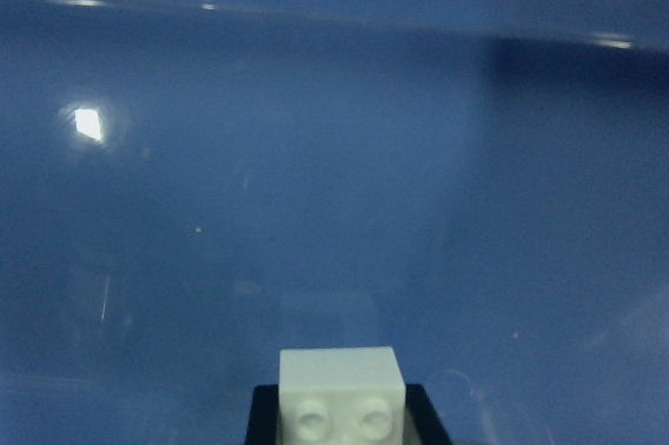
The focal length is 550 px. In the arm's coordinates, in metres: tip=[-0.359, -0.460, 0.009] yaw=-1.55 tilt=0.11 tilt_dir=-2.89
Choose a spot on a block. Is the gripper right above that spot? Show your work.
Block: pixel (340, 394)
Where the gripper would land: (337, 419)
Error right in the image ≈ -0.002 m
Error up in the image ≈ 0.020 m
Image right, in the arm's axes = (cos(yaw), sin(yaw)) = (cos(-1.55), sin(-1.55)) = (0.021, -1.000)
Image up, in the arm's axes = (-sin(yaw), cos(yaw)) = (1.000, 0.021)
Move = error right × image right + error up × image up = -0.002 × (0.021, -1.000) + 0.020 × (1.000, 0.021) = (0.020, 0.002) m
Target = tip + move = (-0.359, -0.460) + (0.020, 0.002) = (-0.339, -0.458) m
Length of the move = √(0.020² + 0.002²) = 0.02010 m
Lined up (within 0.02 m)? 0.02010 ≥ 0.02, so no
